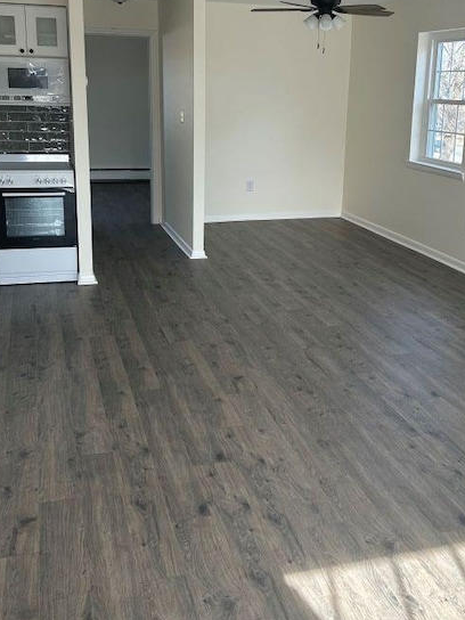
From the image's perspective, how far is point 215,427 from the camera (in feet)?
11.3

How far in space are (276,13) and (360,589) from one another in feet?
21.7

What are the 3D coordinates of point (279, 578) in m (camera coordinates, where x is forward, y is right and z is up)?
(2.43, 0.16, -0.91)

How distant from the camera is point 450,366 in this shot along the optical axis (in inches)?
165

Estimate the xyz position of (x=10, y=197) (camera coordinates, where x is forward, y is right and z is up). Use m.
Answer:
(5.37, -1.70, 0.87)

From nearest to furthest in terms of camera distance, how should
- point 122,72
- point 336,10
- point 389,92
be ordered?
1. point 336,10
2. point 389,92
3. point 122,72

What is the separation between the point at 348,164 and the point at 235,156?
1.39 metres

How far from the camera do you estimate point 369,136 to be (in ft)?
24.9

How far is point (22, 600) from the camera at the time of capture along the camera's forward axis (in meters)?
2.33

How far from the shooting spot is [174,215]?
7.20m

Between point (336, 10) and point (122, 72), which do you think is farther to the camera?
point (122, 72)

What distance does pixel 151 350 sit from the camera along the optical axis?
4389 mm

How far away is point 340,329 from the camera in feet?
15.7

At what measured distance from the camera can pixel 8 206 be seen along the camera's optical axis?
5.39m

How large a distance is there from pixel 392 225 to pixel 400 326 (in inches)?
107

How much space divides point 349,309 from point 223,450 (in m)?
2.24

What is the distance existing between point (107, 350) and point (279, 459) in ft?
5.28

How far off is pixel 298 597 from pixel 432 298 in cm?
357

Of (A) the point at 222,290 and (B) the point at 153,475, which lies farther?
(A) the point at 222,290

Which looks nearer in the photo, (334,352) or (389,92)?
(334,352)

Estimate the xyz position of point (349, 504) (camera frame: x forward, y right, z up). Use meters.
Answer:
(2.85, 0.47, -0.78)

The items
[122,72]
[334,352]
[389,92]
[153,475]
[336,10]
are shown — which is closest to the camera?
[153,475]

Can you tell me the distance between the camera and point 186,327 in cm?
477
